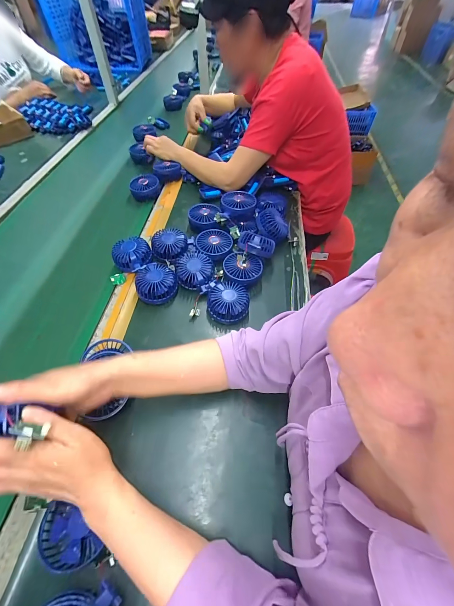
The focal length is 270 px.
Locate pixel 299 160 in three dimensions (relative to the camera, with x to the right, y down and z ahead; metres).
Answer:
(0.209, -0.410, 0.763)

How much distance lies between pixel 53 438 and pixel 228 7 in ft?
2.974

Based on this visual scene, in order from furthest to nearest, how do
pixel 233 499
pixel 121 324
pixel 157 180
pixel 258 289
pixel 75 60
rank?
pixel 75 60 → pixel 157 180 → pixel 258 289 → pixel 121 324 → pixel 233 499

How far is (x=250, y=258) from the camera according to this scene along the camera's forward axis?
23.45 inches

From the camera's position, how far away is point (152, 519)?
0.287 meters

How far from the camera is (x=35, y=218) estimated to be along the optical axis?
735 mm

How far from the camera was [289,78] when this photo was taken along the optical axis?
24.43 inches

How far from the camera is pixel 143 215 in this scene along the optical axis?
2.655 ft

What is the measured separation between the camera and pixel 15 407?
28.1 cm

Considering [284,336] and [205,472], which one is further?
[205,472]

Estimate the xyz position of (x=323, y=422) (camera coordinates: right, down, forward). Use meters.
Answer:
(0.079, 0.097, 0.215)

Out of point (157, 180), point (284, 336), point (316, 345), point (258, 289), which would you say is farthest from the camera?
point (157, 180)

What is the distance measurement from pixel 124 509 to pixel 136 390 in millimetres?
126

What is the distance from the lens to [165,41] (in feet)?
5.456

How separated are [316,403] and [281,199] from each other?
2.015 feet

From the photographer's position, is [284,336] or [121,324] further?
[121,324]

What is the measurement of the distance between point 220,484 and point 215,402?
0.380ft

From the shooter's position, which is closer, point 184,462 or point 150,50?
point 184,462

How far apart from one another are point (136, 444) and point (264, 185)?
741 millimetres

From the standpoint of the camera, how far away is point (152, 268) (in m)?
0.569

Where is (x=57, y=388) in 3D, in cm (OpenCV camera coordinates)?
(-18.9, 9.6, 29.7)

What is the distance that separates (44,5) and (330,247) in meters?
1.746

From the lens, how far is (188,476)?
1.280ft
